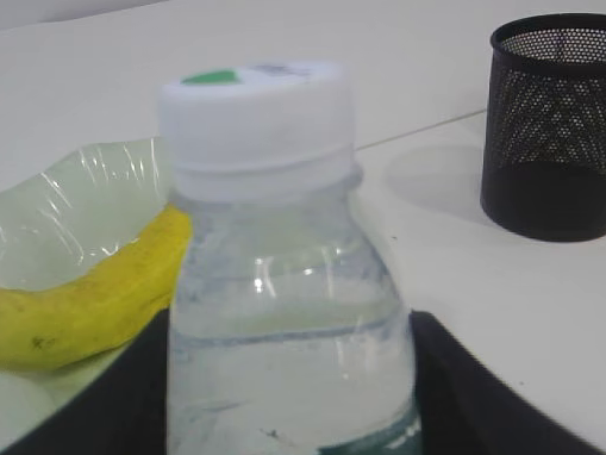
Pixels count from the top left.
Prompt: From this vantage point, how far off is the spot at (x=426, y=255)? A rough figure will do. Answer in a sentence.
Response: From the viewpoint of this photo, the spot at (x=426, y=255) is 34 centimeters away.

Prompt: Depth estimate for the spot at (x=512, y=135), please. A rough figure will do. Answer in a sentence.
Response: From the lens, the spot at (x=512, y=135) is about 32 centimeters away.

Prompt: In terms of depth, which comes first from the camera: the spot at (x=154, y=295) or the spot at (x=423, y=76)? Answer in a sentence.
Response: Depth-wise, of the spot at (x=154, y=295) and the spot at (x=423, y=76), the nearer is the spot at (x=154, y=295).

Prompt: In the actual world, the spot at (x=423, y=76) is how far from the spot at (x=535, y=295)? A rough figure will do. Answer in a sentence.
Response: From the spot at (x=423, y=76) to the spot at (x=535, y=295) it is 30 centimeters.

Prompt: Guess how far the spot at (x=486, y=163) is from the lens. A rough figure will do. Answer in a sentence.
Response: From the look of it, the spot at (x=486, y=163) is 35 centimeters from the camera.

